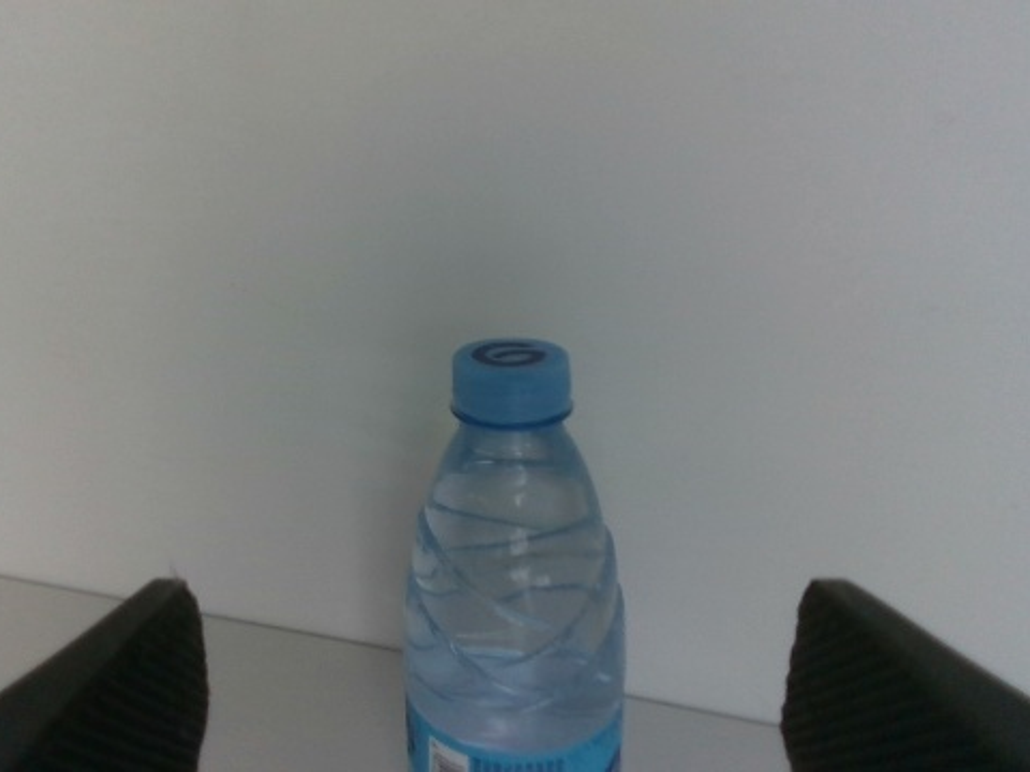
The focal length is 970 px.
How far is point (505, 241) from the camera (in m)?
0.325
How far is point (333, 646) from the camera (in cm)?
40.3
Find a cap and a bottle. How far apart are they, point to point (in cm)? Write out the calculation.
Cap: pixel (509, 372), depth ~ 27.6 cm
Bottle: pixel (516, 644), depth ~ 27.0 cm
Gap in the image plane ~ 7.6 cm
Depth gap = 27.6 - 27.0 = 0.6 cm
Distance = sqrt(gap in the image plane**2 + depth gap**2) = sqrt(7.6**2 + 0.6**2) = 7.6 cm
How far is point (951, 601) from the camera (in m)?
0.328
